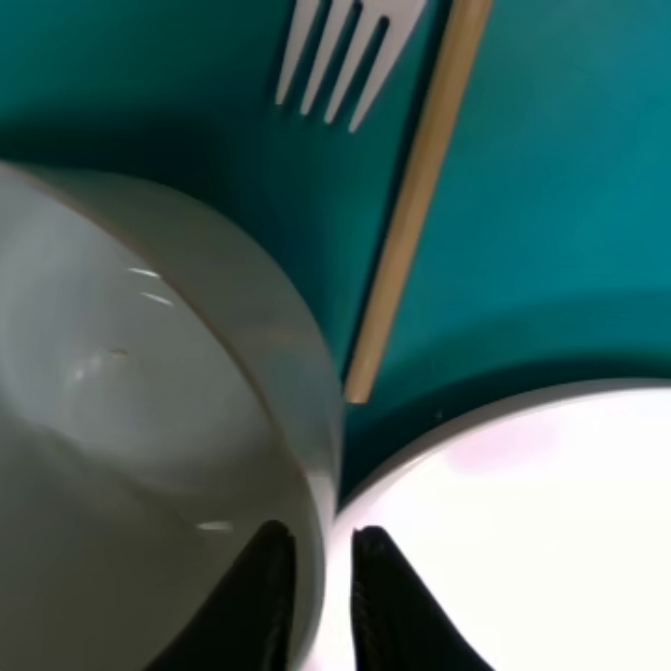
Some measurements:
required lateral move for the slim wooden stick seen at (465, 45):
Right.
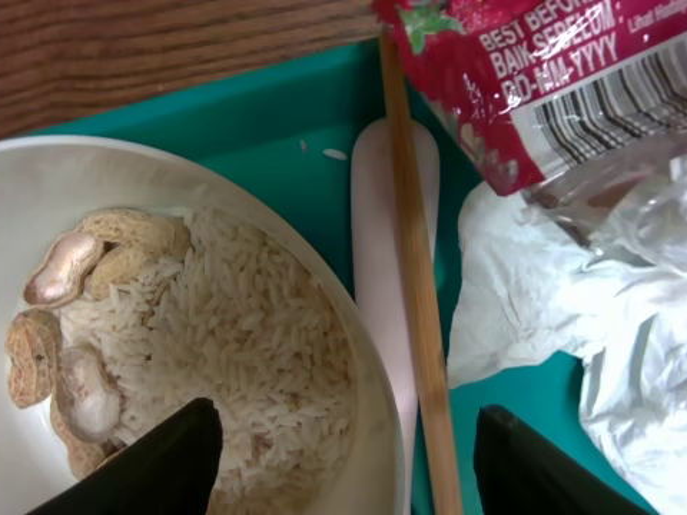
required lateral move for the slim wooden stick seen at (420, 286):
Right.
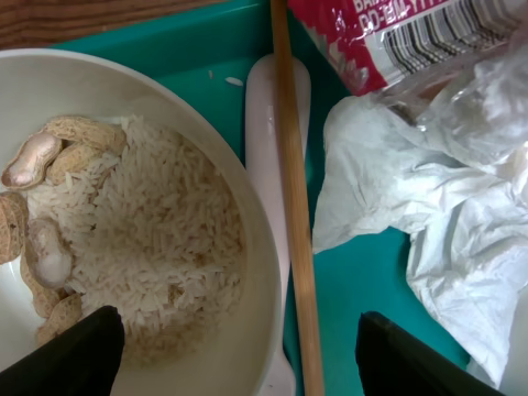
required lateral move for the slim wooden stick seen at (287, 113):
Right.
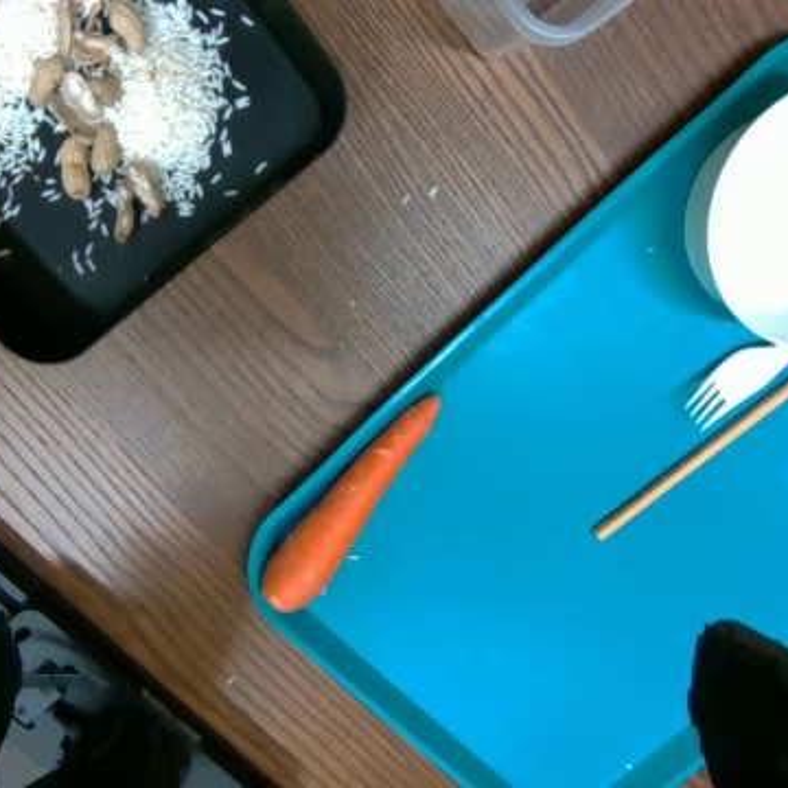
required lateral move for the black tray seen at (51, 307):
Left.
